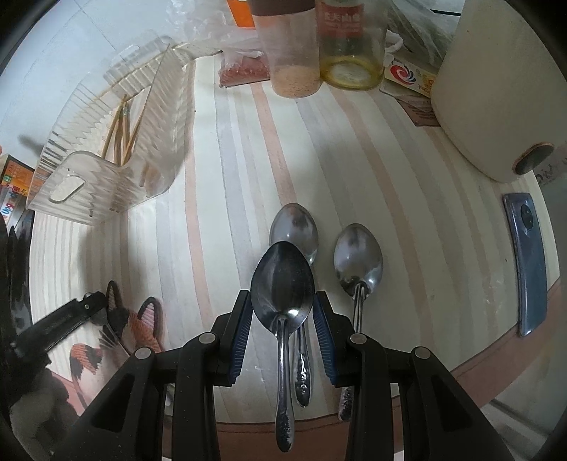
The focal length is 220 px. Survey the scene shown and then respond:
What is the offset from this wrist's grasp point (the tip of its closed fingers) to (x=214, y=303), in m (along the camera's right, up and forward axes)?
(-0.054, -0.013, 0.034)

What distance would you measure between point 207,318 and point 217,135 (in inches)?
6.70

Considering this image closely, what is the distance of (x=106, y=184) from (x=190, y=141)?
0.323ft

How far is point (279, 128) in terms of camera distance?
185 mm

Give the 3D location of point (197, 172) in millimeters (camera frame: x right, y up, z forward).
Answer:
(-79, 64, 190)

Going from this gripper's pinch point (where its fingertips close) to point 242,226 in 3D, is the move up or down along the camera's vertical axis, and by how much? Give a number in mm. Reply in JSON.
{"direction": "up", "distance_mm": 48}

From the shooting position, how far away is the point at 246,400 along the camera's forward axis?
5.67 inches

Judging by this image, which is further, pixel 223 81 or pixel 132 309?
pixel 223 81

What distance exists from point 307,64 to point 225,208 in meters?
0.16

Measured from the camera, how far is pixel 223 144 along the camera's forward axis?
19.1 centimetres

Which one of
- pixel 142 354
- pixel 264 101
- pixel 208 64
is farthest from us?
pixel 208 64

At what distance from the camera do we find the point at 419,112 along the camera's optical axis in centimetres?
16.9

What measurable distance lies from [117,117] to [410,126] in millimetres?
416

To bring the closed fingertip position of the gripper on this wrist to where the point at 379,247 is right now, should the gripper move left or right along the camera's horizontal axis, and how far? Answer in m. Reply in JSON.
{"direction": "right", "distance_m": 0.070}

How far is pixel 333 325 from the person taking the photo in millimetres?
85

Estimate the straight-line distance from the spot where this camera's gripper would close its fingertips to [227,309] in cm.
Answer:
5.6

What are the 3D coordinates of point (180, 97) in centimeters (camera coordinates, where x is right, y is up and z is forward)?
(-13.3, 18.8, 22.2)

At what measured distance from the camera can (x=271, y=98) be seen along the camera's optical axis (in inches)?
7.69

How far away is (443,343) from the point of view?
0.13 metres

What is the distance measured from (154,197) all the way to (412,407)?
0.25m

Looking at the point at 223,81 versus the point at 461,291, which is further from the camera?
the point at 223,81

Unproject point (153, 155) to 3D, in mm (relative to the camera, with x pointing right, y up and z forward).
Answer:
(-115, 76, 162)

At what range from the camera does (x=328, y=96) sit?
185 mm

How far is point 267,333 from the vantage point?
153mm

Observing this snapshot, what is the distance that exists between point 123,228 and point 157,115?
12.5 centimetres

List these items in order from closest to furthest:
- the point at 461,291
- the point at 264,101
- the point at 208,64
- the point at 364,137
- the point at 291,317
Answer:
1. the point at 291,317
2. the point at 461,291
3. the point at 364,137
4. the point at 264,101
5. the point at 208,64
